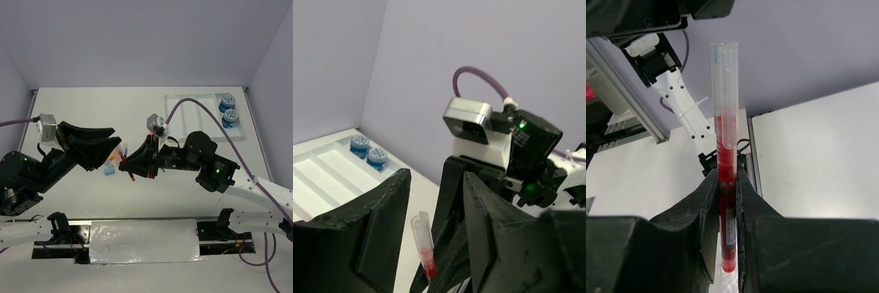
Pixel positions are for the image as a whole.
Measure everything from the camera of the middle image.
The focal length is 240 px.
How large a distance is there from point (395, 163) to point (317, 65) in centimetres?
40.9

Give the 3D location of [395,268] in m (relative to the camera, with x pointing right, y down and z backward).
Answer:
(-0.021, 0.058, -0.113)

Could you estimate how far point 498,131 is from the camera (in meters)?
0.220

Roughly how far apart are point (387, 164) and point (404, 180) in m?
0.785

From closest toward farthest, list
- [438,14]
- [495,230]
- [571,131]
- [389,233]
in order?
[495,230]
[389,233]
[571,131]
[438,14]

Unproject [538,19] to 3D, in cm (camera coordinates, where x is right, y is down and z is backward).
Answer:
(27.1, -34.8, -64.8)

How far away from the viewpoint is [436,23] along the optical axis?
2.591ft

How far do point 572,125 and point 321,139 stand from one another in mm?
863

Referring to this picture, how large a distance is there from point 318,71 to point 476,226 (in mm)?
832

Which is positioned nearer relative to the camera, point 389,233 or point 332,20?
point 389,233

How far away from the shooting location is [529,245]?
0.041 meters

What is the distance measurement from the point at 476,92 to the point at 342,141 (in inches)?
20.62

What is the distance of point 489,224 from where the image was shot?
0.215 ft

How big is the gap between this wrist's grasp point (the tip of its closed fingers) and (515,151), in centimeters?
15.6

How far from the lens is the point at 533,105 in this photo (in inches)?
28.22

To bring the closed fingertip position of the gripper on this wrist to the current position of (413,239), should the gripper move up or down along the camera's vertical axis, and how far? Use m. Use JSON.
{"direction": "down", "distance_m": 0.245}

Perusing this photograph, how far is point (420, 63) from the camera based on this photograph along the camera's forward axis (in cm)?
85.9

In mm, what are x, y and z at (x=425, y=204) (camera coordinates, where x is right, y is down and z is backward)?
(-46, 197, -811)

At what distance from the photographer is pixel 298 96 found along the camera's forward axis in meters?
0.753

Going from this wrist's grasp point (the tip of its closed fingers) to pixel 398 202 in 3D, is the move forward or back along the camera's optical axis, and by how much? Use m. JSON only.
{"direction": "back", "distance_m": 0.032}

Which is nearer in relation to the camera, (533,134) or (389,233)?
(389,233)

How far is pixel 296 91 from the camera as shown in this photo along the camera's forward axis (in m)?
0.738

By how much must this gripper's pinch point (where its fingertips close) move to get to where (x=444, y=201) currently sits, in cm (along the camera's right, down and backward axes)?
(0.8, 3.3, -7.5)

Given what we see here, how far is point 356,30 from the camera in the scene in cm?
80.2

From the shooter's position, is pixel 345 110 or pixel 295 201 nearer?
pixel 295 201

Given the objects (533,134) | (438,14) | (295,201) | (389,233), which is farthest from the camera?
(438,14)

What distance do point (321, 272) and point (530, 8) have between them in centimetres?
77.3
